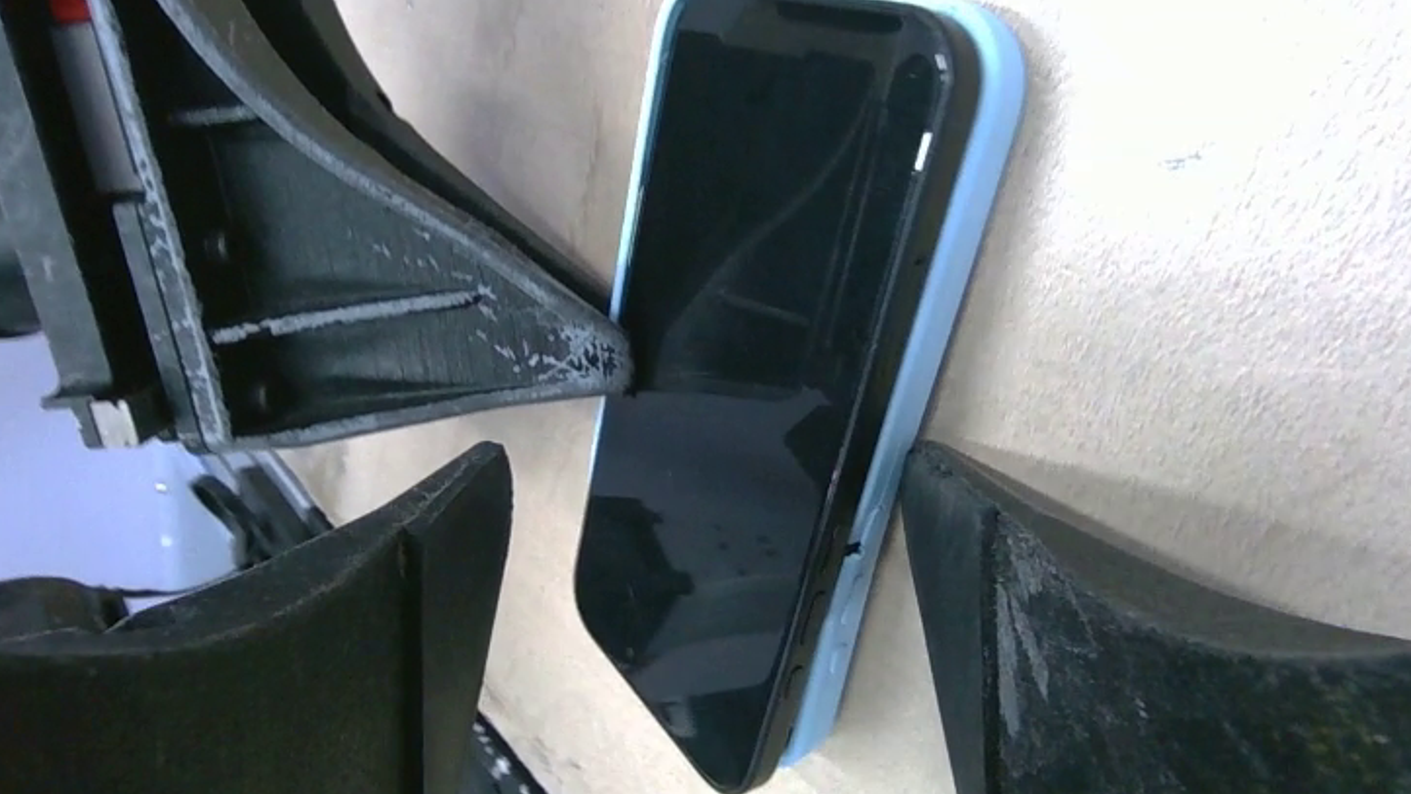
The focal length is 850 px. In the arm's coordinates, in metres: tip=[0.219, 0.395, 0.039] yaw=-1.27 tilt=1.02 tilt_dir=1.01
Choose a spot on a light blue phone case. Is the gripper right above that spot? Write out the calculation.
Light blue phone case: at (972, 18)
Spot straight below the gripper: (740, 450)
Offset right in the picture: about 0.039 m
Offset up in the picture: about 0.069 m
Picture right, in the arm's axes = (cos(yaw), sin(yaw)) = (cos(-1.27), sin(-1.27)) = (0.296, -0.955)
Picture up, in the arm's axes = (-sin(yaw), cos(yaw)) = (0.955, 0.296)
Move = offset right * picture right + offset up * picture up = 0.039 * (0.296, -0.955) + 0.069 * (0.955, 0.296) = (0.077, -0.017) m
Target = tip + move = (0.219, 0.395) + (0.077, -0.017) = (0.296, 0.378) m
Length of the move = sqrt(0.077^2 + (-0.017)^2) = 0.079 m
Lined up (within 0.02 m)? 0.079 >= 0.02, so no
